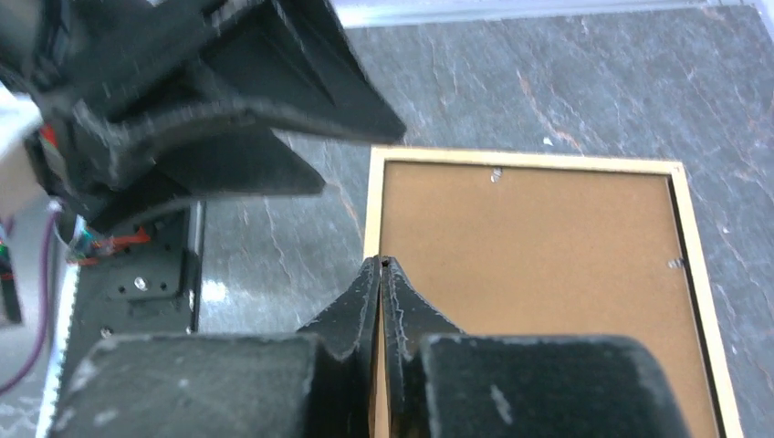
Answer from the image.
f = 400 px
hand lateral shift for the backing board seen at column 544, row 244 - 16.7 cm right
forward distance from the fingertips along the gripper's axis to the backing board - 15.7 cm
